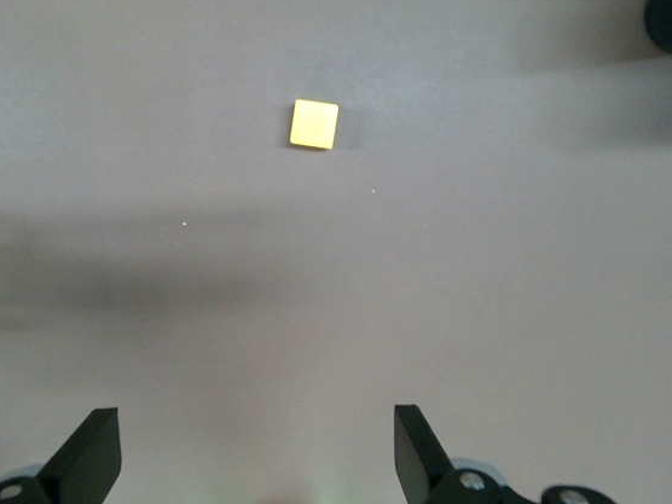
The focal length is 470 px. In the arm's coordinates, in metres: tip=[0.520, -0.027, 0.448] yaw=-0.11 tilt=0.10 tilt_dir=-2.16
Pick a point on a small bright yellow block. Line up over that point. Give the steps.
Small bright yellow block: at (313, 128)
Spot straight below the gripper: (291, 221)
Offset right in the image ≈ 0.028 m
Offset up in the image ≈ 0.115 m
Image right, in the arm's axes = (cos(yaw), sin(yaw)) = (cos(-0.11), sin(-0.11)) = (0.994, -0.110)
Image up, in the arm's axes = (-sin(yaw), cos(yaw)) = (0.110, 0.994)
Move = offset right × image right + offset up × image up = 0.028 × (0.994, -0.110) + 0.115 × (0.110, 0.994) = (0.040, 0.111) m
New position = tip + move = (0.520, -0.027) + (0.040, 0.111) = (0.560, 0.084) m
Length of the move = √(0.040² + 0.111²) = 0.118 m
Already lined up (within 0.02 m)? 0.118 ≥ 0.02, so no
